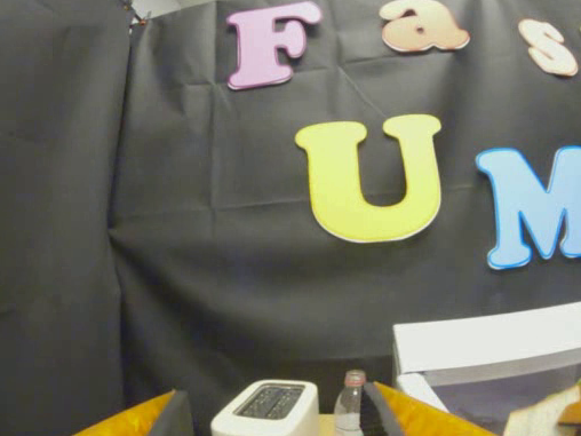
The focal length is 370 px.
depth to the point at 357,198:
0.839 m
depth to the point at 477,103:
0.849 m
the point at 232,189 depth estimate:
0.894 m
camera-to-point at 315,259 distance:
0.824 m
sensor-to-point at 150,309 distance:
0.849 m
viewer distance to the point at 323,221:
0.837 m
